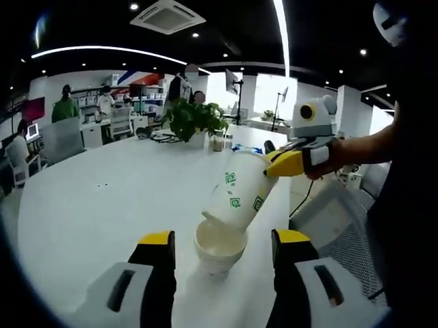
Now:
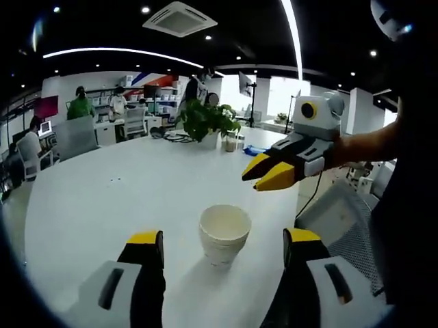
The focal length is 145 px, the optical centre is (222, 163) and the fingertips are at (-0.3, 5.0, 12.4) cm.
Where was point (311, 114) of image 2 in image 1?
[310, 115]
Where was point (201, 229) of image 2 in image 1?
[195, 240]
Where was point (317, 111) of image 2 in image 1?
[316, 112]
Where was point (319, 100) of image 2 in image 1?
[317, 102]
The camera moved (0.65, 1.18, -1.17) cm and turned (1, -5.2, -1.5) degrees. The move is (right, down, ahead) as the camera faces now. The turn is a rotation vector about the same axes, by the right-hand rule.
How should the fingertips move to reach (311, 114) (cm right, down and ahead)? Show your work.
Same point in image 1: (310, 115)
Lens distortion: too large to triangulate
Depth ≈ 17.4 cm
Right of the camera ≈ 13.0 cm
Down from the camera ≈ -7.2 cm
Offset = (right, down, depth) - fingertips = (13.0, -7.2, 17.4) - (-0.3, 5.0, 12.4) = (13.3, -12.2, 5.0) cm
Is that point where the fingertips would close? no
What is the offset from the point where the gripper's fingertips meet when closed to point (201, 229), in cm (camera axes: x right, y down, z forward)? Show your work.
Same point in image 1: (195, 240)
Lens distortion: too large to triangulate
Depth ≈ 17.7 cm
Right of the camera ≈ -2.8 cm
Down from the camera ≈ 8.9 cm
Offset = (right, down, depth) - fingertips = (-2.8, 8.9, 17.7) - (-0.3, 5.0, 12.4) = (-2.5, 3.9, 5.3) cm
Is that point where the fingertips would close? no
